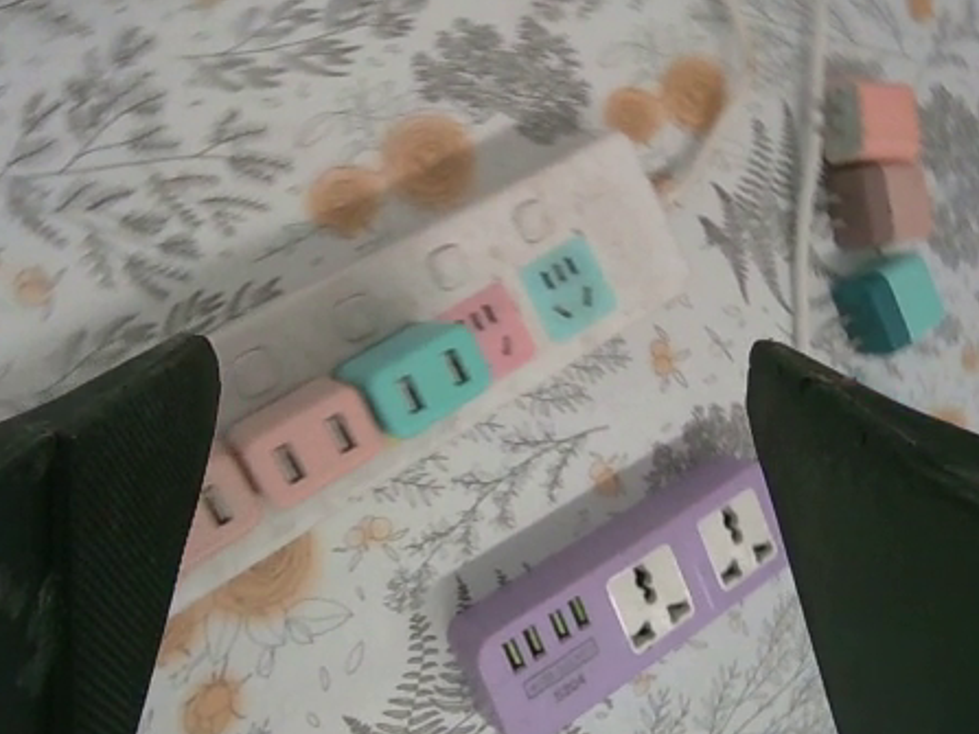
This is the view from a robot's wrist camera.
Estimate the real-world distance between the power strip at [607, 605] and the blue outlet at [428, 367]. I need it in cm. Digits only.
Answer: 14.3
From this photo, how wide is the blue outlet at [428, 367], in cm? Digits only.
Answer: 4.1
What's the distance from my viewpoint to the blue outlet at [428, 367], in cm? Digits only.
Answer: 28.0
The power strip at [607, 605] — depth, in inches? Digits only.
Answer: 13.6
